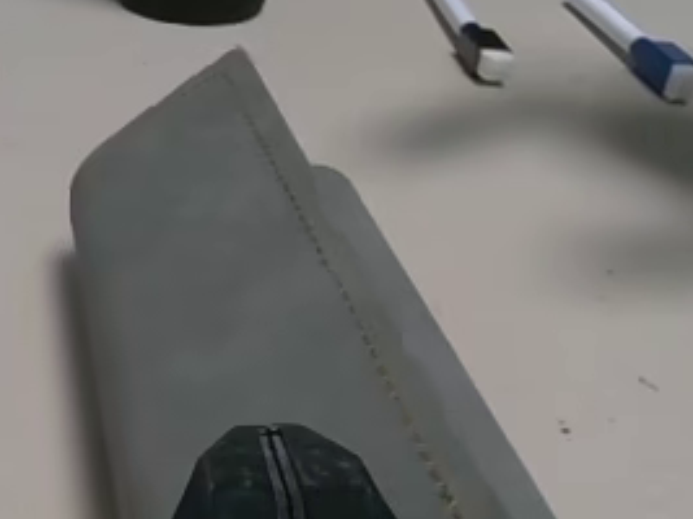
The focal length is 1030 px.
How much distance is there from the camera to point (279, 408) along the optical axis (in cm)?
14.4

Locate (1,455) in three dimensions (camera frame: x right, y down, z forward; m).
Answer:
(-0.067, 0.037, 0.188)

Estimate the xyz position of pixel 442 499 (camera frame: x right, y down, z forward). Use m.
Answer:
(0.012, 0.030, 0.126)

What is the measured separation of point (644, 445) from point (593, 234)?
9.4 centimetres

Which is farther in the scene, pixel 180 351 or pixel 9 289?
pixel 9 289

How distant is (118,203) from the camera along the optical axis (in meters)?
0.203

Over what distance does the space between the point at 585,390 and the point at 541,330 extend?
24 mm

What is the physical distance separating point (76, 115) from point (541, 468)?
0.627 ft

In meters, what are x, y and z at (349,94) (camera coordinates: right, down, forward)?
(-0.001, -0.057, 0.372)

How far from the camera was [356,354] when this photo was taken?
145 mm

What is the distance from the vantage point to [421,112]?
0.367 m

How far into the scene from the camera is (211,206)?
18.3 cm

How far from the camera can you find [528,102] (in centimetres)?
39.0

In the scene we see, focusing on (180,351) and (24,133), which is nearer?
(180,351)

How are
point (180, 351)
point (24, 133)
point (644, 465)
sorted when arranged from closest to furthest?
point (180, 351), point (644, 465), point (24, 133)

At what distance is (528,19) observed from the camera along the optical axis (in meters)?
0.474

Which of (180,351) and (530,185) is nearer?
(180,351)

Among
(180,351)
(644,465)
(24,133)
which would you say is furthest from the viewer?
(24,133)

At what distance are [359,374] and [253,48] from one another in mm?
277

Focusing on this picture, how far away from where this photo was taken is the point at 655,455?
223mm

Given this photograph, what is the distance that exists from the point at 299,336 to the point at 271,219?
0.088 feet

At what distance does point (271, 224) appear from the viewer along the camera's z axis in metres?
0.169

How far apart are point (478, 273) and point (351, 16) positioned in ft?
0.664
